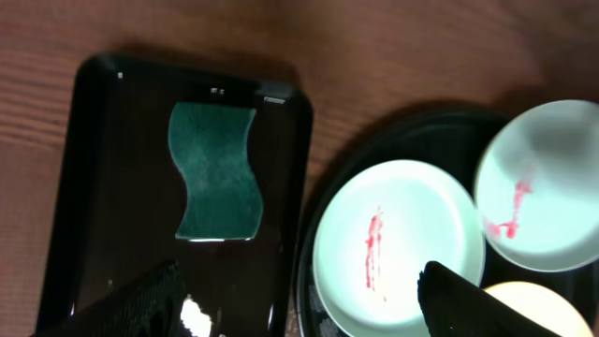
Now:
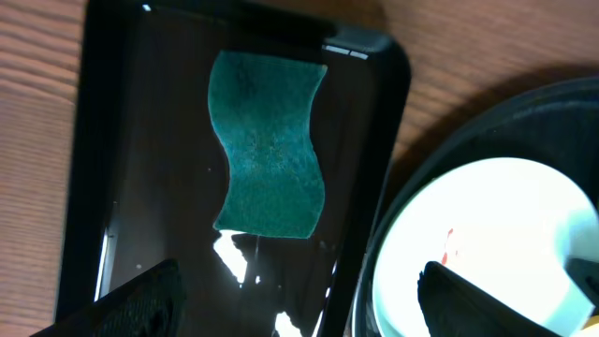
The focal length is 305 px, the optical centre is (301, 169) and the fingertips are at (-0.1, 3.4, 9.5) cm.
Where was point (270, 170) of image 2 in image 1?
[218, 187]
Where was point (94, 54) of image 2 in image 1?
[80, 110]
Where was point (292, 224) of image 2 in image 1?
[238, 228]
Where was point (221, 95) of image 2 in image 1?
[178, 134]
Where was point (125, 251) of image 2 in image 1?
[98, 268]
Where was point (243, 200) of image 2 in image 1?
[199, 212]
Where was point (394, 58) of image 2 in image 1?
[300, 100]
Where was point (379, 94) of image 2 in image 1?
[296, 126]
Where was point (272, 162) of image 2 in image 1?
[220, 181]
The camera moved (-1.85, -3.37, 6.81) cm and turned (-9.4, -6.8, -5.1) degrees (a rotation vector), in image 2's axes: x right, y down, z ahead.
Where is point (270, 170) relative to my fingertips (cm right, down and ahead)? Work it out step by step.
Same point in image 1: (218, 187)
Lens distortion: small
With the camera's turn undone = (218, 187) rotated by (9.4, 6.8, 5.1) degrees = (256, 131)
Disparity in y = 131 − 170 = -39 px
Pixels from centre = 131 − 169 = -38 px
Depth = (focal length × move down − pixels from centre × move ahead) ÷ disparity = (305 × (-3.37) − (-38) × 6.81) ÷ (-39) = (-1027.85 − (-258.78)) ÷ (-39) = -769.07 ÷ (-39) = 19.7 cm
Right of the camera = (x − centre x) × depth ÷ focal length = (270 − 301) × 19.7 ÷ 305 = -2.0 cm
Down from the camera = (y − centre y) × depth ÷ focal length = (170 − 169) × 19.7 ÷ 305 = 0.1 cm
From the fingertips = (right, down, depth) − fingertips = (-2.0, 0.1, 19.7) − (-0.1, 3.4, 9.5) = (-1.9, -3.3, 10.2) cm
Between the fingers? no
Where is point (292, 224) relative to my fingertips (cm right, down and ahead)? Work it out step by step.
Same point in image 1: (238, 228)
Lens distortion: small
With the camera's turn undone = (238, 228) rotated by (9.4, 6.8, 5.1) degrees = (273, 173)
Disparity in y = 173 − 224 = -51 px
Pixels from centre = 173 − 169 = 4 px
Depth = (focal length × move down − pixels from centre × move ahead) ÷ disparity = (305 × (-3.37) − 4 × 6.81) ÷ (-51) = (-1027.85 − 27.24) ÷ (-51) = -1055.09 ÷ (-51) = 20.7 cm
Right of the camera = (x − centre x) × depth ÷ focal length = (292 − 301) × 20.7 ÷ 305 = -0.6 cm
Down from the camera = (y − centre y) × depth ÷ focal length = (224 − 169) × 20.7 ÷ 305 = 3.7 cm
From the fingertips = (right, down, depth) − fingertips = (-0.6, 3.7, 20.7) − (-0.1, 3.4, 9.5) = (-0.5, 0.3, 11.2) cm
Between the fingers? no
